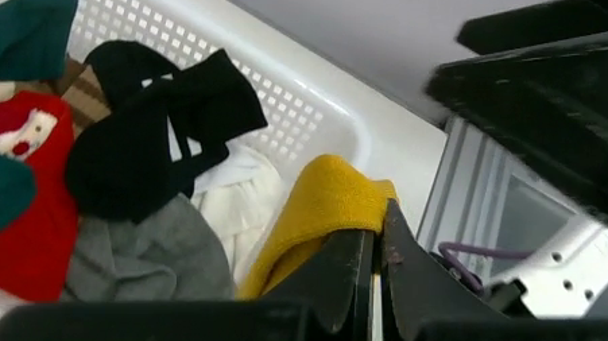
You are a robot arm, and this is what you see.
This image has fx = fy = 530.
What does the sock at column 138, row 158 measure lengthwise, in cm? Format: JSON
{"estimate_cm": 15.2}
